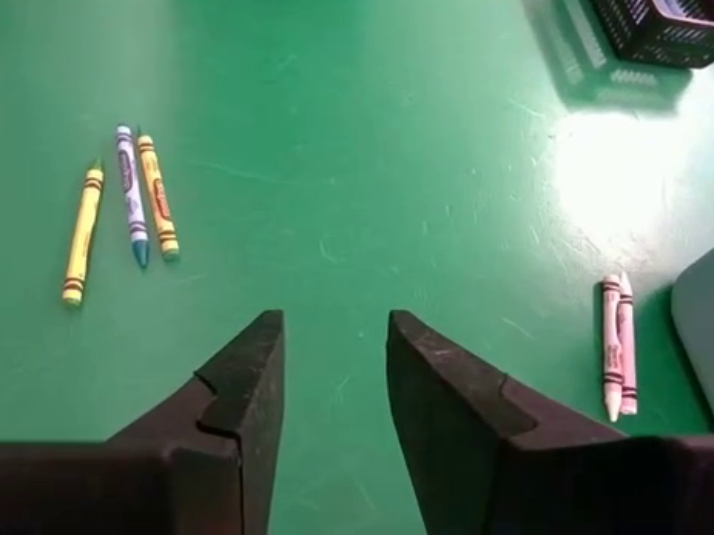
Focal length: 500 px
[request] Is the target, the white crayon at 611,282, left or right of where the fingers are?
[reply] Right.
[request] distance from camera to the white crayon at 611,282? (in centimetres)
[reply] Around 30.9cm.
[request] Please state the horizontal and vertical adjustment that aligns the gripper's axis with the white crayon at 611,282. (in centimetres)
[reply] Right: 18.4cm, down: 7.0cm.
